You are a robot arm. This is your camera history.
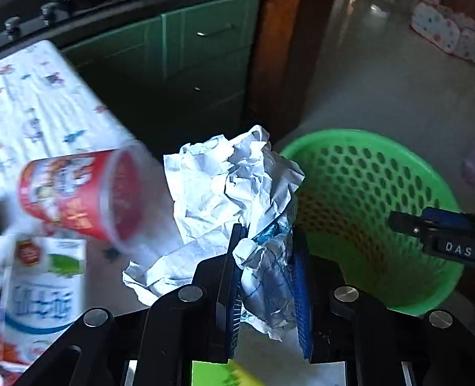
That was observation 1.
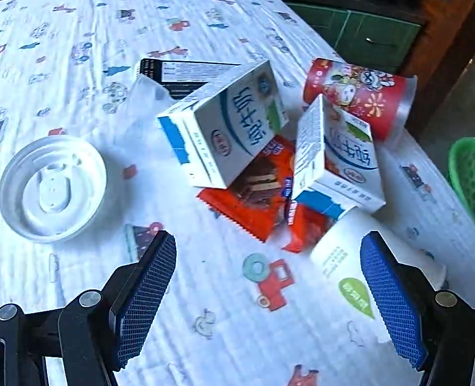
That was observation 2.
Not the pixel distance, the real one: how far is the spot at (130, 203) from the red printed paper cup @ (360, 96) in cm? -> Approx. 24.2 centimeters.
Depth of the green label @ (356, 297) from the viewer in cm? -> Approx. 19.4 centimeters.
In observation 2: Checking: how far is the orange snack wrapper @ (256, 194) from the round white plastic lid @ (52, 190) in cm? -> Approx. 16.7 centimeters.
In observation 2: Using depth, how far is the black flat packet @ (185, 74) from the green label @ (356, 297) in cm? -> Approx. 26.6 centimeters.
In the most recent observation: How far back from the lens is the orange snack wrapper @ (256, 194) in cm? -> Approx. 24.8 centimeters.
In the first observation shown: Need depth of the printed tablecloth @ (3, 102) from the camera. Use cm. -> Approx. 36.9 centimeters.
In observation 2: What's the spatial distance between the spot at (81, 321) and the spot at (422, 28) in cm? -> Approx. 134.7 centimeters.
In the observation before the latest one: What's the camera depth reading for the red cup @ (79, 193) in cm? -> Approx. 21.2 centimeters.
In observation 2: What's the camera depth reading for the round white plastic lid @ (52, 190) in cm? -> Approx. 22.0 centimeters.
